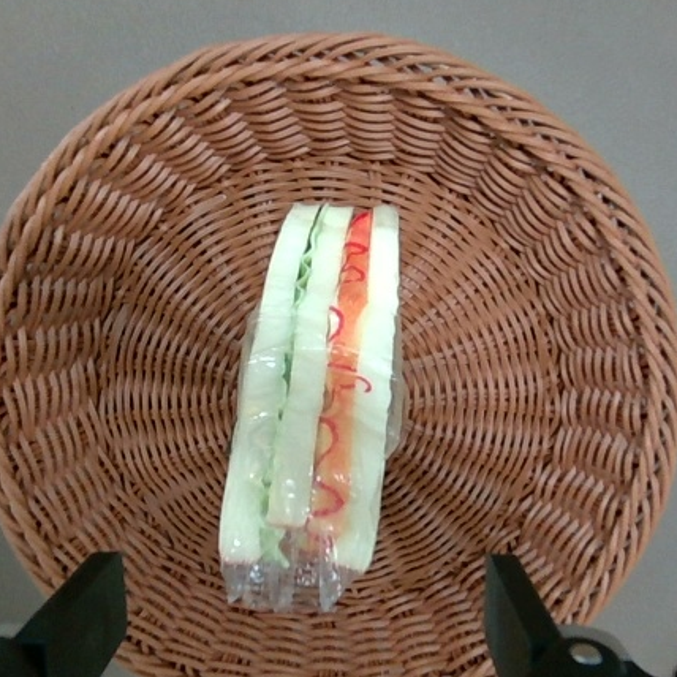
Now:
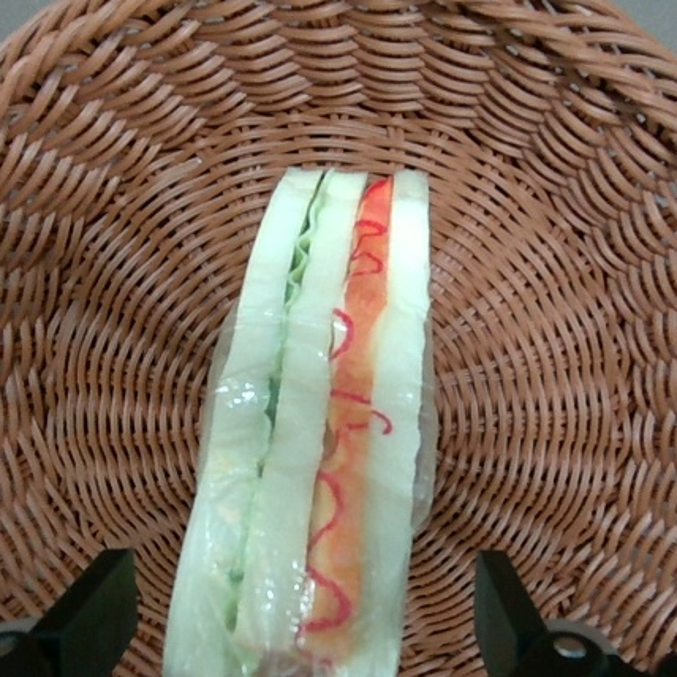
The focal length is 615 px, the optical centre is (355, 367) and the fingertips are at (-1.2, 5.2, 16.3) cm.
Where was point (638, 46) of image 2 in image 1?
[545, 122]
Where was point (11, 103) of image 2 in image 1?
[94, 159]
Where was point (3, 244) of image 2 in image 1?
[77, 260]
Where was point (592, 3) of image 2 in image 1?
[512, 92]
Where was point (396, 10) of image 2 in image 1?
[373, 92]
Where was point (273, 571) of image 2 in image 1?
[292, 476]
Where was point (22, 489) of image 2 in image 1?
[82, 454]
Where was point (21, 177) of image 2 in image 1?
[94, 211]
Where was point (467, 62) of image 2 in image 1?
[426, 127]
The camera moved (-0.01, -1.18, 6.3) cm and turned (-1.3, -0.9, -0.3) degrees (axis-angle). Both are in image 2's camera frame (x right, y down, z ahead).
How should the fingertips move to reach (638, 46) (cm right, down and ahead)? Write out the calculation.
Same point in image 1: (545, 122)
Lens distortion: small
With the camera's turn undone = (545, 122) rotated by (1.3, 0.9, 0.3) degrees = (559, 105)
Shift in x = 559 − 638 = -79 px
Pixels from centre = 559 − 355 = 204 px
Depth = (focal length × move right − pixels from centre × move ahead) ÷ shift = (615 × (-0.01) − 204 × 6.3) ÷ (-79) = (-6.15 − 1285.2) ÷ (-79) = -1291.35 ÷ (-79) = 16.3 cm
Right of the camera = (x − centre x) × depth ÷ focal length = (638 − 355) × 16.3 ÷ 615 = 7.5 cm
Down from the camera = (y − centre y) × depth ÷ focal length = (46 − 367) × 16.3 ÷ 615 = -8.5 cm
Offset = (right, down, depth) − fingertips = (7.5, -8.5, 16.3) − (-1.2, 5.2, 16.3) = (8.7, -13.7, 0.0) cm
If I closed now, would that point be between the fingertips? no
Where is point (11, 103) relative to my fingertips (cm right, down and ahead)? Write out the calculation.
Same point in image 1: (94, 159)
Lens distortion: small
With the camera's turn undone = (94, 159) rotated by (1.3, 0.9, 0.3) degrees = (104, 143)
Shift in x = 104 − 11 = 93 px
Pixels from centre = 104 − 355 = -251 px
Depth = (focal length × move right − pixels from centre × move ahead) ÷ shift = (615 × (-0.01) − (-251) × 6.3) ÷ 93 = (-6.15 − (-1581.3)) ÷ 93 = 1575.15 ÷ 93 = 16.9 cm
Right of the camera = (x − centre x) × depth ÷ focal length = (11 − 355) × 16.9 ÷ 615 = -9.5 cm
Down from the camera = (y − centre y) × depth ÷ focal length = (103 − 367) × 16.9 ÷ 615 = -7.3 cm
Offset = (right, down, depth) − fingertips = (-9.5, -7.3, 16.9) − (-1.2, 5.2, 16.3) = (-8.3, -12.5, 0.6) cm
If I closed now, would that point be between the fingertips? no
